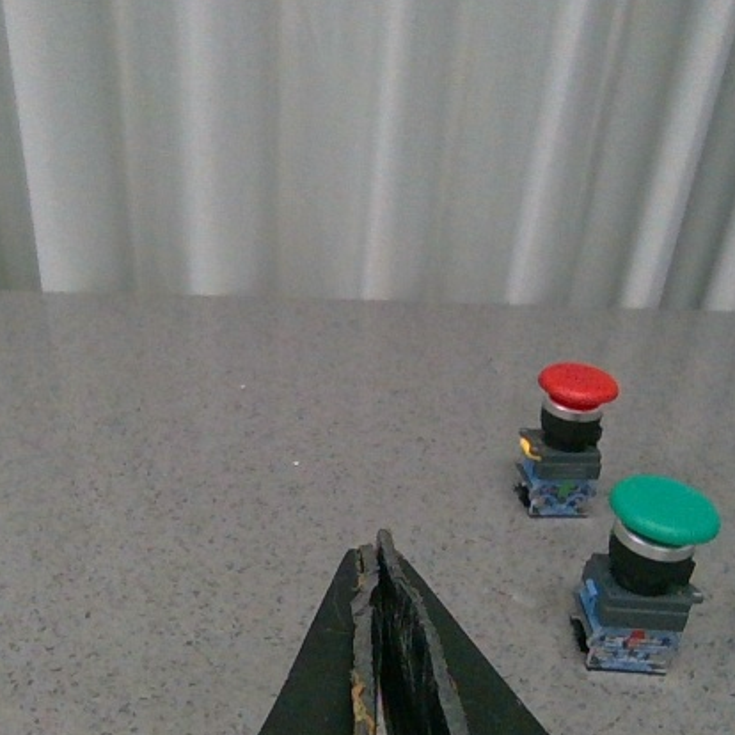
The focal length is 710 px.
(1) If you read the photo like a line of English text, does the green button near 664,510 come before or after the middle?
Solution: after
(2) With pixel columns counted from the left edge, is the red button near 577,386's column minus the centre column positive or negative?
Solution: positive
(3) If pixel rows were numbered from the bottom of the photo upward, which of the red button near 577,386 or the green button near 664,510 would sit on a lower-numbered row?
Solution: the green button
